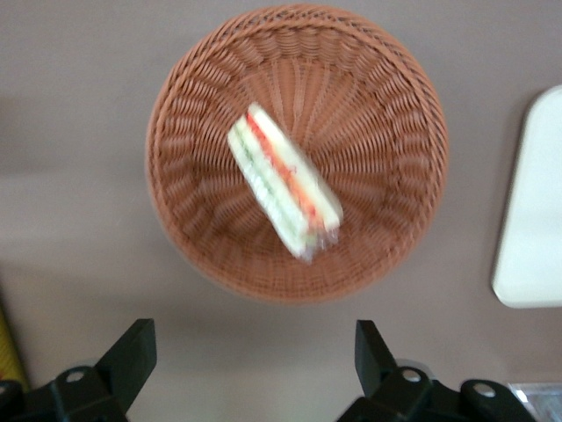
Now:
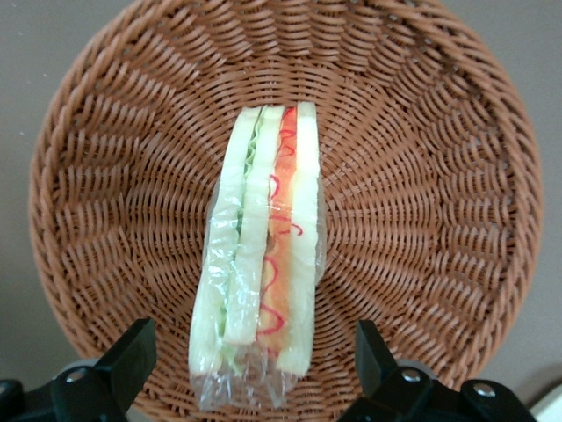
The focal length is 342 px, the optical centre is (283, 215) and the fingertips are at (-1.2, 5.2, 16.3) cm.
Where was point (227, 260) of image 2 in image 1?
[276, 206]
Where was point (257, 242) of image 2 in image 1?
[282, 191]
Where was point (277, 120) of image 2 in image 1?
[247, 128]
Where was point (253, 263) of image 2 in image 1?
[286, 200]
